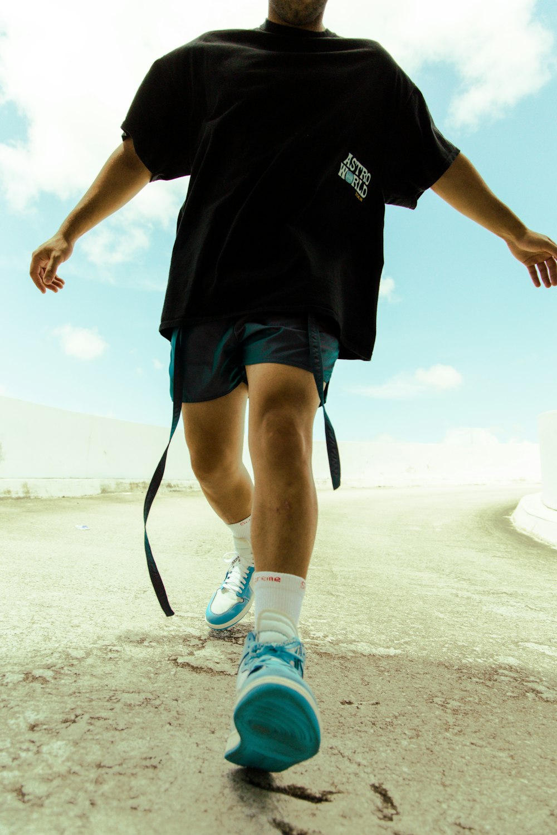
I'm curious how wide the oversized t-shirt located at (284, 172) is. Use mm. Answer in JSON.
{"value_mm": 645}
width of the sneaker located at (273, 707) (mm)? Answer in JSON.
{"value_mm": 102}
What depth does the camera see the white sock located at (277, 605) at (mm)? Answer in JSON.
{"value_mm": 1043}
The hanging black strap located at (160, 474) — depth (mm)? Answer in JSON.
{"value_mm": 1355}
